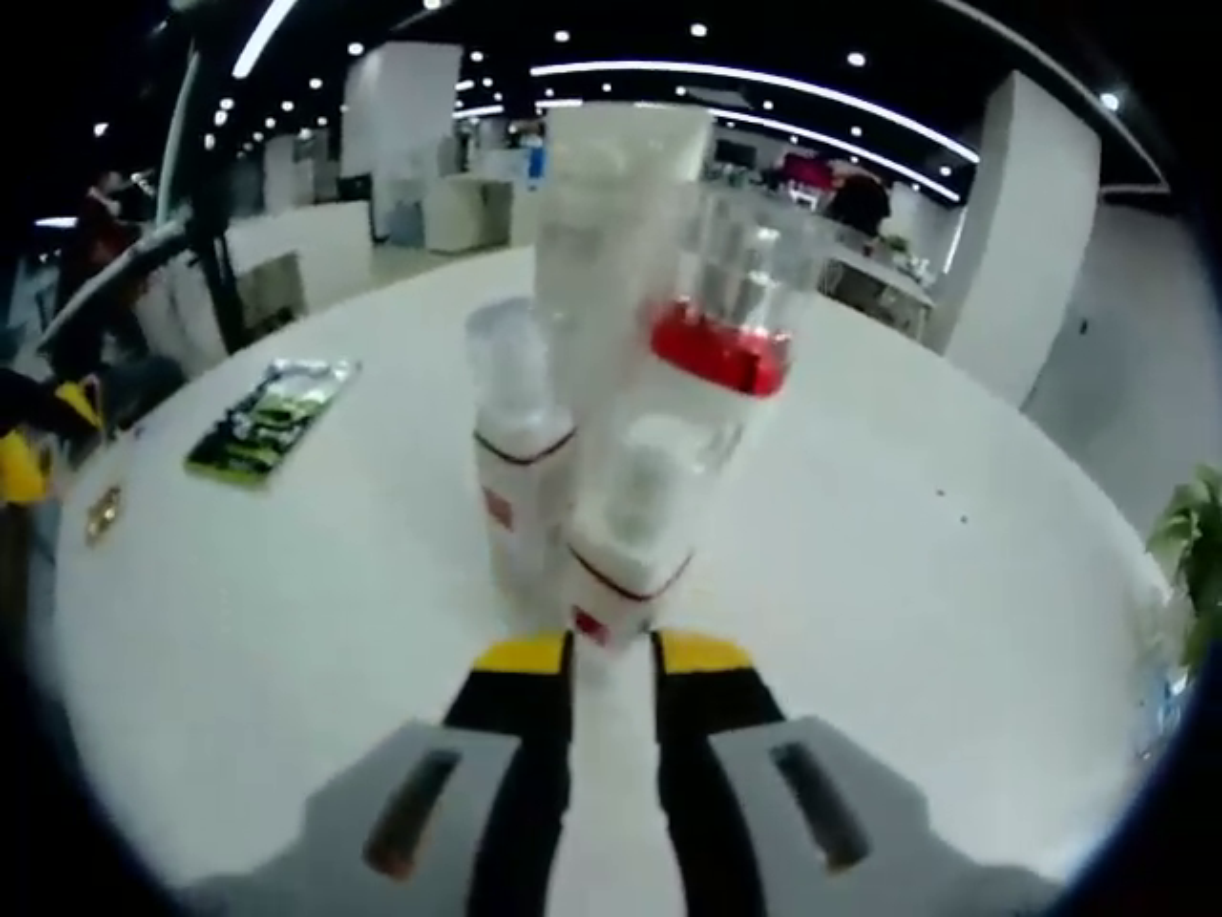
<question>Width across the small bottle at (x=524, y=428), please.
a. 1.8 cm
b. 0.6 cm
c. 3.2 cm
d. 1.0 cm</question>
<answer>c</answer>
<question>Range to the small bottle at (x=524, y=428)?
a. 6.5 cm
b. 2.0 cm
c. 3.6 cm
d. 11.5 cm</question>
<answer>d</answer>
